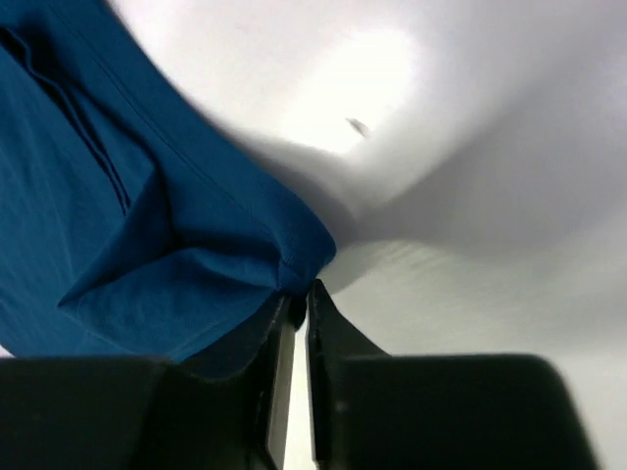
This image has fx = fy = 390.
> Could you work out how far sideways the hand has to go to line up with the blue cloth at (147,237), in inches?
left: 3
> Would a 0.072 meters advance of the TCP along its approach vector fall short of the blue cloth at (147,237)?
Nope.
